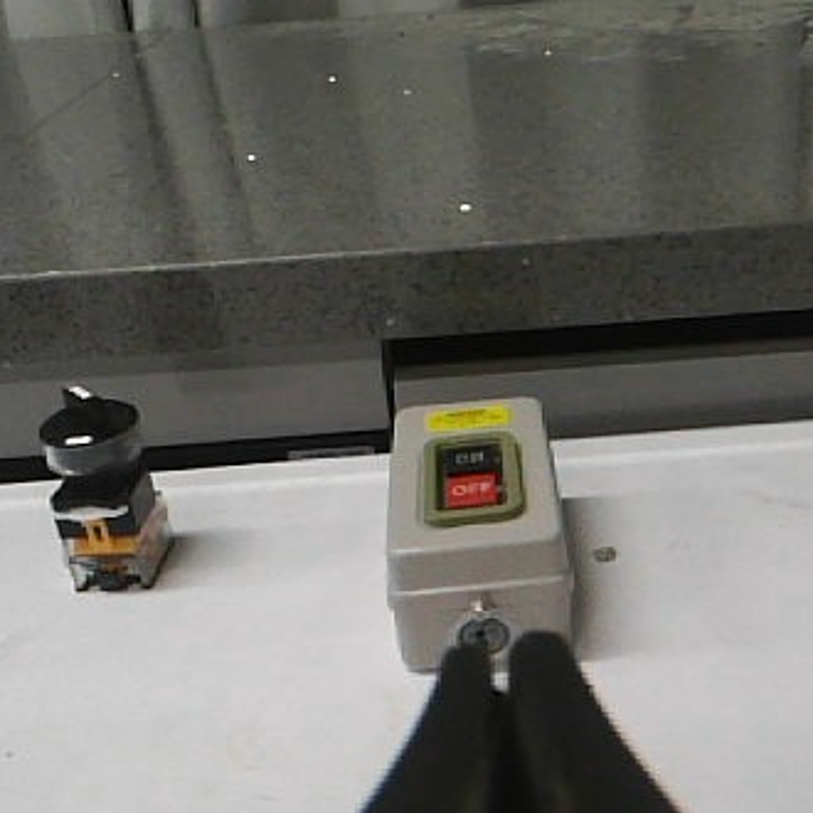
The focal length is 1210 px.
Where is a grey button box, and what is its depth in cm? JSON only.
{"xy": [481, 530], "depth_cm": 38.2}
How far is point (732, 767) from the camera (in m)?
0.351
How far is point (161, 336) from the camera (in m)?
0.497
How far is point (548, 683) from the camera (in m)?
0.101
